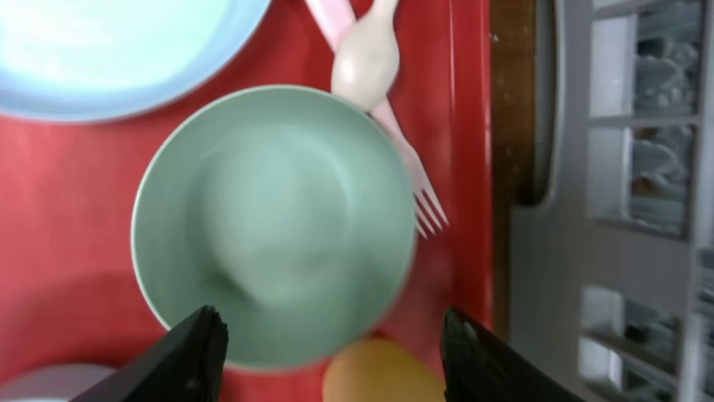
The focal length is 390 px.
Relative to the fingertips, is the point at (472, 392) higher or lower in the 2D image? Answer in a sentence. The point at (472, 392) is lower in the 2D image.
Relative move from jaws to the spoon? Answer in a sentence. From the current fingertip position, the spoon is reached by moving 0.7 in to the right, 1.8 in up and 5.2 in forward.
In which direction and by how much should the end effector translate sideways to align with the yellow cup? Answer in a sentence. Measured sideways from the fingers, the position of the yellow cup is 0.9 in to the right.
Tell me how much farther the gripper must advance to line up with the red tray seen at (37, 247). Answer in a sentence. Along where the gripper points, the separation between its tips and the red tray is 3.0 in.
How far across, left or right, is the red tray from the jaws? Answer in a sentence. Taken left-right from the claw, the red tray is located 5.4 in to the left.
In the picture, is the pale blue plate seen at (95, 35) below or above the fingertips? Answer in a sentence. The pale blue plate seen at (95, 35) appears above the fingertips in the picture.
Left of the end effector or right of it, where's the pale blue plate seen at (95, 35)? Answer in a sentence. Measured against the claw, the pale blue plate lies left.
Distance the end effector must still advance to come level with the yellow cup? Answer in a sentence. The approach depth from the fingertips to the yellow cup is about 2.3 in.
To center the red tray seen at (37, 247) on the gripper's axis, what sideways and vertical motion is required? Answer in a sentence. To line the gripper up with the red tray seen at (37, 247) in its own frame, it should move 5.4 in to the left and 1.2 in down.
